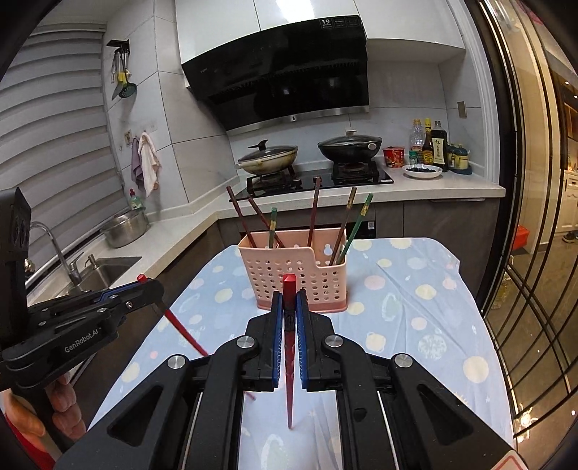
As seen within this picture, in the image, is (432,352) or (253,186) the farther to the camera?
(253,186)

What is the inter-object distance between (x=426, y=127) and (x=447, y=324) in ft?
3.541

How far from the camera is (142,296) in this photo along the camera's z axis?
0.454ft

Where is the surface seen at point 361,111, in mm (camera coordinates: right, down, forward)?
(406, -750, 1071)

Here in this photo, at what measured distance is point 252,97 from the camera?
105.1cm

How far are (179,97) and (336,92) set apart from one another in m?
0.817

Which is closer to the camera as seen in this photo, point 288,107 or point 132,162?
point 132,162

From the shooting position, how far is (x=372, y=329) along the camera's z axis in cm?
34.5

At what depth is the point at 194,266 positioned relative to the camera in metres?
0.809

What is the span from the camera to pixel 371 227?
34.00 inches

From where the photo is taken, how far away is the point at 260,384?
0.064m

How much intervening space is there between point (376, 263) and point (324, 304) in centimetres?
18.6

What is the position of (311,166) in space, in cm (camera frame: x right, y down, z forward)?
(13.3, -47.0, 132.7)

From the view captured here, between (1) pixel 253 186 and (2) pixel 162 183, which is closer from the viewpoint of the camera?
(2) pixel 162 183

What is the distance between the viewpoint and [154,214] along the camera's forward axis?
1045 mm

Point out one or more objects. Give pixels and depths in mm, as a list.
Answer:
- sink [105,269]: 727 mm

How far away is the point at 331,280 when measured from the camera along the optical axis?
373mm

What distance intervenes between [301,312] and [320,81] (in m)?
1.227
